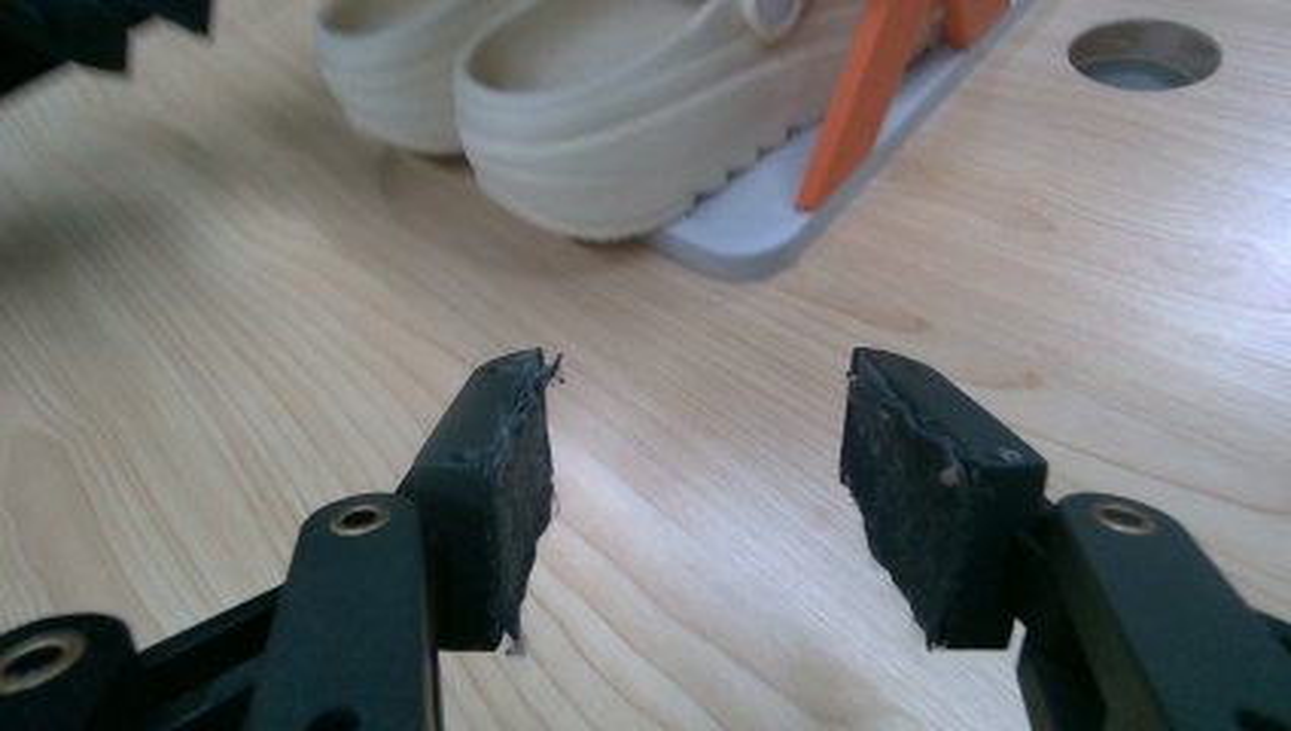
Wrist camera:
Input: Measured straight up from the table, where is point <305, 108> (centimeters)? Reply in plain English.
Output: Its height is 0.0 centimeters.
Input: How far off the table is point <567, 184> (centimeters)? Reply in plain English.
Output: It's 4.1 centimeters up.
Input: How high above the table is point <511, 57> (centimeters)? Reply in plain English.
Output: It's 5.5 centimeters up.
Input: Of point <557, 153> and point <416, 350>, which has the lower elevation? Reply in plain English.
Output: It's point <416, 350>.
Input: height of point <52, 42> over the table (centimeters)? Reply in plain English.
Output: It's 9.2 centimeters up.
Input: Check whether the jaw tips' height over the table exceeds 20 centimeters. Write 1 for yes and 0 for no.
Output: 0
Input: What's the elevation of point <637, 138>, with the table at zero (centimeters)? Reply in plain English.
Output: Its height is 4.9 centimeters.
